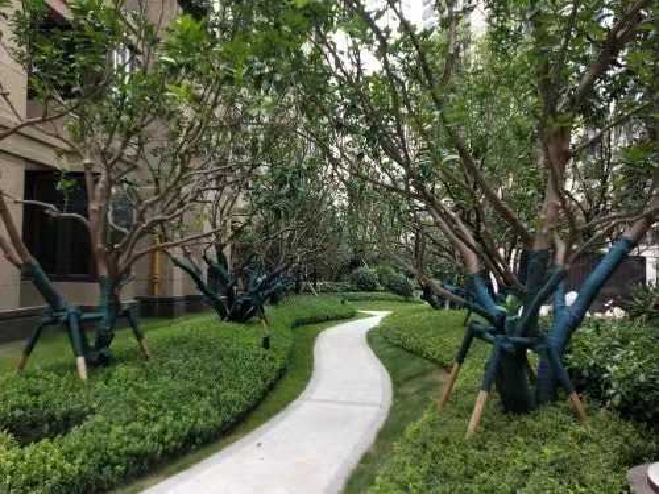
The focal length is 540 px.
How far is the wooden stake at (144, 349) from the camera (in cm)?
807.8
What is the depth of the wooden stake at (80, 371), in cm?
667.8
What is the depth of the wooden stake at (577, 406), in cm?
474.6
